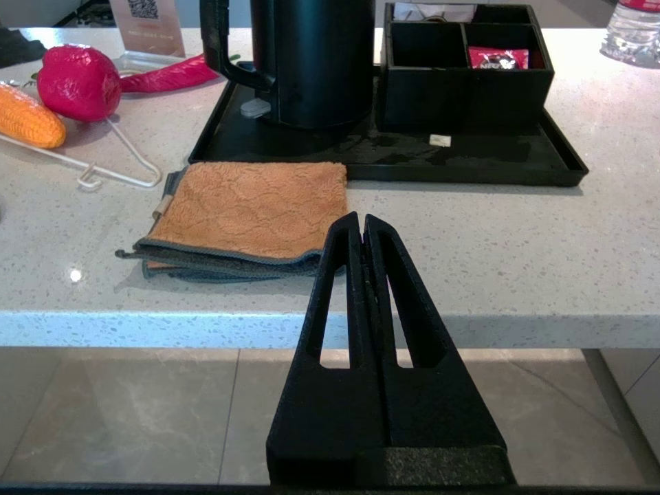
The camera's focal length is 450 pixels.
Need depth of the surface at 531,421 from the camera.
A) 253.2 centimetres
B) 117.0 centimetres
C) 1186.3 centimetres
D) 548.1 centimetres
B

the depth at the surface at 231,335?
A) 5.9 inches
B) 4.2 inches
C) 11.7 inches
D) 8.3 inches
C

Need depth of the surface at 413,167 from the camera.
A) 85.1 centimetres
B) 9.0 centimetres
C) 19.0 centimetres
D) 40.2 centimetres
D

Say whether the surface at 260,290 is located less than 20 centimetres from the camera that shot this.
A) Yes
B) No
B

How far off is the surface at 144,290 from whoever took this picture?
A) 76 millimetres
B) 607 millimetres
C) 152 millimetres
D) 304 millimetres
D

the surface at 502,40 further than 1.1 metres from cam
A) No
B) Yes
A

